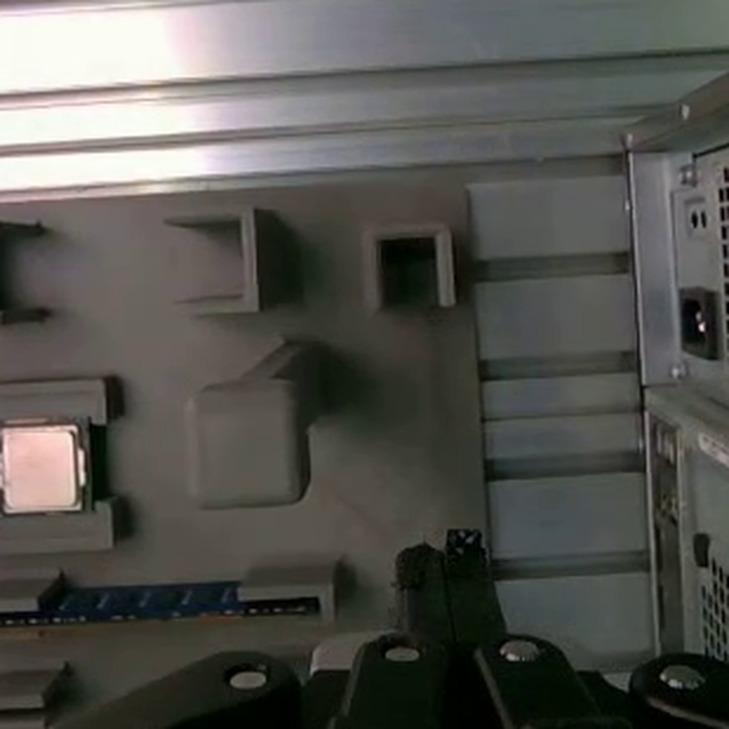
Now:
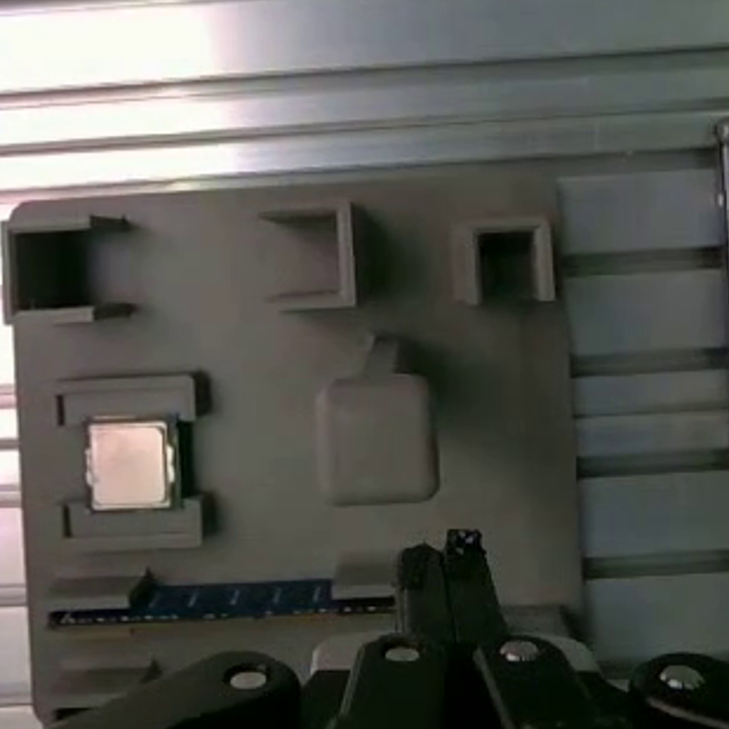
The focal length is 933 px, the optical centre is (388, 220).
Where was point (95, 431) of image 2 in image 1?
[6, 435]
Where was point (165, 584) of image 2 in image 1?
[77, 586]
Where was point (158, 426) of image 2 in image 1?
[69, 430]
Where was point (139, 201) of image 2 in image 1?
[52, 206]
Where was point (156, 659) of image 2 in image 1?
[70, 661]
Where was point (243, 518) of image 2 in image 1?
[155, 521]
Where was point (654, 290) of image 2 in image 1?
[563, 295]
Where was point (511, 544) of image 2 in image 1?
hidden
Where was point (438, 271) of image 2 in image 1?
[349, 276]
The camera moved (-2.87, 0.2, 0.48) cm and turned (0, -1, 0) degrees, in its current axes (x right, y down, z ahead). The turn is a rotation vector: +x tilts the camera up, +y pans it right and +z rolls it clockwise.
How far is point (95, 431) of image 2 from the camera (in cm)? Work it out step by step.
Same point in image 1: (6, 435)
Lens distortion: small
Without the rotation = (6, 435) rotated by (0, 1, 0) degrees = (25, 434)
Parallax in x = 25 − 95 = -70 px
Pixels from centre = 25 − 388 = -363 px
Depth = (focal length × move right − pixels from centre × move ahead) ÷ parallax = (933 × (-2.87) − (-363) × 0.48) ÷ (-70) = (-2677.71 − (-174.24)) ÷ (-70) = -2503.47 ÷ (-70) = 35.8 cm
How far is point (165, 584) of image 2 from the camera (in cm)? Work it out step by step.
Same point in image 1: (77, 586)
Lens distortion: small
Without the rotation = (77, 586) rotated by (0, 1, 0) degrees = (95, 584)
Parallax in x = 95 − 165 = -70 px
Pixels from centre = 95 − 388 = -293 px
Depth = (focal length × move right − pixels from centre × move ahead) ÷ parallax = (933 × (-2.87) − (-293) × 0.48) ÷ (-70) = (-2677.71 − (-140.64)) ÷ (-70) = -2537.07 ÷ (-70) = 36.2 cm
